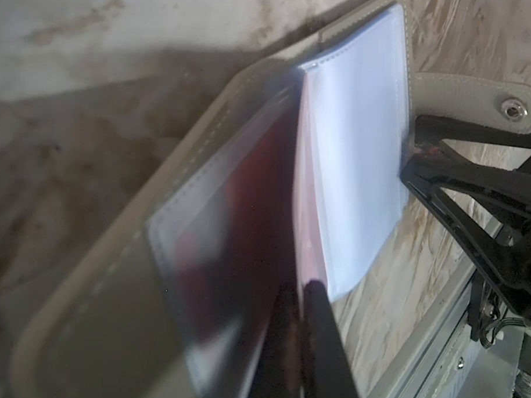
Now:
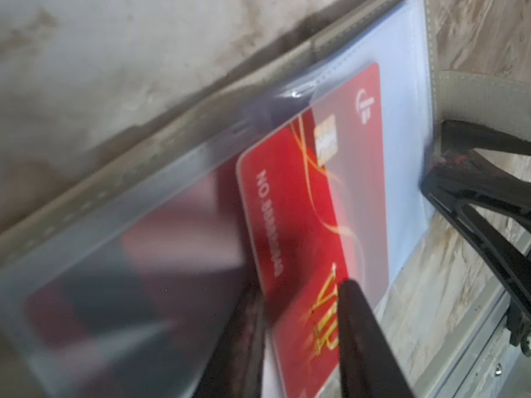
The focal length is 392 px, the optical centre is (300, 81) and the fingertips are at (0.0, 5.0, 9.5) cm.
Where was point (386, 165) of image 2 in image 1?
[371, 153]
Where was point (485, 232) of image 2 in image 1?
[455, 213]
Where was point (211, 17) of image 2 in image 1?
[235, 10]
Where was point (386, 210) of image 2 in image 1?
[368, 197]
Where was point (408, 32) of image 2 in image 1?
[391, 36]
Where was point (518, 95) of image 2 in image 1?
[480, 88]
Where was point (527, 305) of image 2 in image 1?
[491, 275]
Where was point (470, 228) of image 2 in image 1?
[442, 210]
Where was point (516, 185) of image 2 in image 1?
[480, 170]
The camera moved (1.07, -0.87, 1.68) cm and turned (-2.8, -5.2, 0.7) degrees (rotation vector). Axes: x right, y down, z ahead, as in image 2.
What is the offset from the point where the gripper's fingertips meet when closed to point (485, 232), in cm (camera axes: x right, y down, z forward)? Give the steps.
In image 1: (455, 213)
Lens distortion: small
With the camera's turn undone = (455, 213) rotated by (2.8, 5.2, -0.7) degrees = (497, 195)
Disparity in y = 195 - 232 = -37 px
Pixels from centre = 195 - 81 = 114 px
Depth = (focal length · move down - pixels from centre · move ahead) / disparity = (392 · (-0.87) - 114 · 1.68) / (-37) = (-341.04 - 191.52) / (-37) = -532.56 / (-37) = 14.4 cm
Right of the camera ≈ 6.8 cm
Down from the camera ≈ 5.2 cm
Offset = (right, down, depth) - fingertips = (6.8, 5.2, 14.4) - (0.0, 5.0, 9.5) = (6.8, 0.2, 4.9) cm
Between the fingers? no
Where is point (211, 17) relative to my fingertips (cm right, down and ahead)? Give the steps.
In image 1: (235, 10)
Lens distortion: small
With the camera's turn undone = (235, 10) rotated by (2.8, 5.2, -0.7) degrees = (270, -9)
Disparity in x = 270 - 211 = 59 px
Pixels from centre = 270 - 300 = -30 px
Depth = (focal length · move right - pixels from centre · move ahead) / disparity = (392 · 1.07 - (-30) · 1.68) / 59 = (419.44 - (-50.4)) / 59 = 469.84 / 59 = 8.0 cm
Right of the camera = (x - centre x) · depth / focal length = (211 - 300) · 8.0 / 392 = -1.8 cm
Down from the camera = (y - centre y) · depth / focal length = (17 - 81) · 8.0 / 392 = -1.3 cm
Offset = (right, down, depth) - fingertips = (-1.8, -1.3, 8.0) - (0.0, 5.0, 9.5) = (-1.8, -6.3, -1.5) cm
Between the fingers? no
